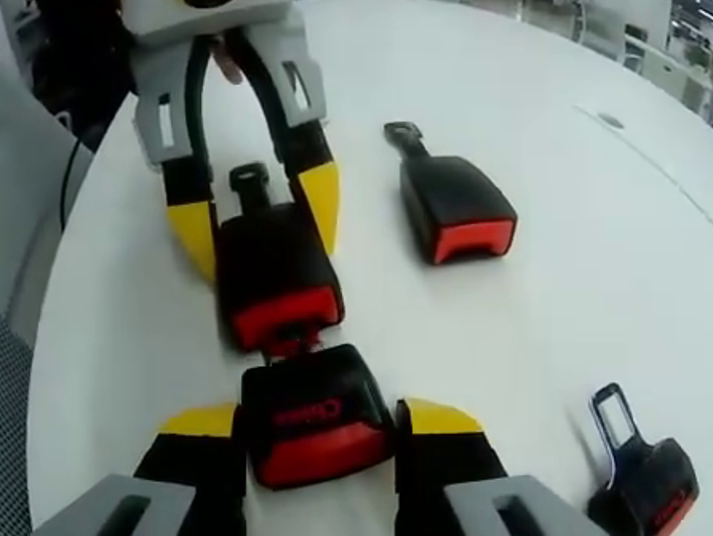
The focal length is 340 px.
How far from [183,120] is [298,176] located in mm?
66

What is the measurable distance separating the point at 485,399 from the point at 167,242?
0.21m

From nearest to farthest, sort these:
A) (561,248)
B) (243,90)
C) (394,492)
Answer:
(394,492)
(561,248)
(243,90)

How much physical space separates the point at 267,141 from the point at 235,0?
6.79 inches

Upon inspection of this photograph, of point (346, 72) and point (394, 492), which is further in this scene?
point (346, 72)

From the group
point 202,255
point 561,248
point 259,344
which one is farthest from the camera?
point 561,248

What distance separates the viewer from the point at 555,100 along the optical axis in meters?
0.35

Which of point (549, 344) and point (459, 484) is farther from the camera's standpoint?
point (549, 344)

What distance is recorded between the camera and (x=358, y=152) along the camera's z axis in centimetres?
25.4

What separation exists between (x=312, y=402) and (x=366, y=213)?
12.9 centimetres

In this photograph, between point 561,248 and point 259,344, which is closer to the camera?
point 259,344

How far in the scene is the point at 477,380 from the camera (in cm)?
13.8

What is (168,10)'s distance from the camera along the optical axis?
0.10 m

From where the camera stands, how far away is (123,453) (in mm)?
110

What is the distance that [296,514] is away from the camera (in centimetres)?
10.2

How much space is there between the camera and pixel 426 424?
0.09m

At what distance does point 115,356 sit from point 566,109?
0.51 metres

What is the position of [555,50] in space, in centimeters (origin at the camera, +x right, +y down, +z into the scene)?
(51.0, -51.0, 58.7)

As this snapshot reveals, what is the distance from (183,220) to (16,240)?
0.24 metres

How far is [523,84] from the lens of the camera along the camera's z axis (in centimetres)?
38.1

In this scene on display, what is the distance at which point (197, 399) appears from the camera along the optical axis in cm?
13.2

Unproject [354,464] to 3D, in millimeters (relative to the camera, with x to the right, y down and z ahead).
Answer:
(1, 66, 100)

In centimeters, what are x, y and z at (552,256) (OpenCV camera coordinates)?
(12.1, -0.6, 18.2)
